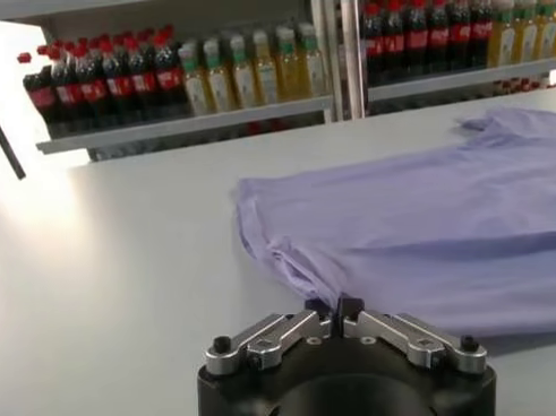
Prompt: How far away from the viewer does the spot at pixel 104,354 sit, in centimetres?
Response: Its depth is about 27.7 centimetres.

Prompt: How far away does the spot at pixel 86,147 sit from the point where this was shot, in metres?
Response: The spot at pixel 86,147 sits about 1.163 metres away.

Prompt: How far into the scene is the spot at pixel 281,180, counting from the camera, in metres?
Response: Approximately 0.462 metres.

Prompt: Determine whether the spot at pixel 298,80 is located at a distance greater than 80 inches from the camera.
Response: no

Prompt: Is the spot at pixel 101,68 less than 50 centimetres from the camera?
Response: no

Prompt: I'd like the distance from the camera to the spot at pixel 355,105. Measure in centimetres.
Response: Somewhere near 105.4 centimetres.

